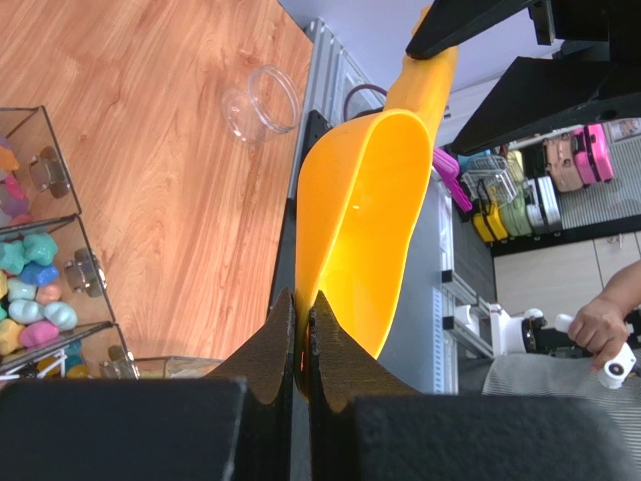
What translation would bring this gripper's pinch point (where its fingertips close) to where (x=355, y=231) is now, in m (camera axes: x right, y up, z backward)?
(0.022, 0.025, -0.050)

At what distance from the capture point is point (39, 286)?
11.89 inches

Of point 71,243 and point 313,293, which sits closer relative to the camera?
point 313,293

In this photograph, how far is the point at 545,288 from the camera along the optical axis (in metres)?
3.796

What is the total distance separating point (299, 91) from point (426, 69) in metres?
0.507

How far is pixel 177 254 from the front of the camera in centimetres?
43.5

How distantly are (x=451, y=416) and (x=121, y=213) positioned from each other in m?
0.412

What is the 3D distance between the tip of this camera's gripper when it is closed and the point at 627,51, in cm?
21.9

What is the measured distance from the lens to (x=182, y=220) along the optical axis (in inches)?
17.67

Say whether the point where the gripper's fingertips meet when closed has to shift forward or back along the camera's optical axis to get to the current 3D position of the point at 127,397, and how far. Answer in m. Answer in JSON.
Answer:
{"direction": "back", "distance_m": 0.117}

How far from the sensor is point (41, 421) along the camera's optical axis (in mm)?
30

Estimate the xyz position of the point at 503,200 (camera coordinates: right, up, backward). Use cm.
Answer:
(164.5, 35.9, -396.9)

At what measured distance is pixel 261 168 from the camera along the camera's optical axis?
0.571m

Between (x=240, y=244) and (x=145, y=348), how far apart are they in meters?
0.168

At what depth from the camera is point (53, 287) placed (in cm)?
30.9

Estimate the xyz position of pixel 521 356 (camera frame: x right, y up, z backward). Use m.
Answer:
(0.457, -0.265, -0.999)

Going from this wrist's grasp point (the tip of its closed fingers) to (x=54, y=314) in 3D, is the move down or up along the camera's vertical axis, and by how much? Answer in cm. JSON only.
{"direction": "down", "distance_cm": 3.2}

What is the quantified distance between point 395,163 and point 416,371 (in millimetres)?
674

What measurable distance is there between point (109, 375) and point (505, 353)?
3.125 feet

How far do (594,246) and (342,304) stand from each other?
4.156 m

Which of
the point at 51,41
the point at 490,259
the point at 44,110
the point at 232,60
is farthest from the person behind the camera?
the point at 490,259

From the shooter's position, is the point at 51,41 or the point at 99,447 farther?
the point at 51,41

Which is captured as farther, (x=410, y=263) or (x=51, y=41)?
(x=410, y=263)

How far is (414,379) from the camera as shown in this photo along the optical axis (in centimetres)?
78.3

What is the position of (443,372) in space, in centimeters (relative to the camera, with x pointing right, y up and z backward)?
(24.8, -26.8, -88.6)

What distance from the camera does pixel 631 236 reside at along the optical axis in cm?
351.8

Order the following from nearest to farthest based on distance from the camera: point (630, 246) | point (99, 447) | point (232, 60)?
point (99, 447) → point (232, 60) → point (630, 246)
